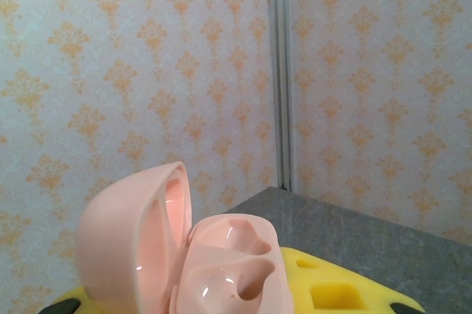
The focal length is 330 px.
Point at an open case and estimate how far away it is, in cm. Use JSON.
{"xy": [229, 285], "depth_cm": 6.8}
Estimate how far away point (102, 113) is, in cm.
53.3
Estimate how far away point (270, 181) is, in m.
0.894
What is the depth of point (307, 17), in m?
0.750
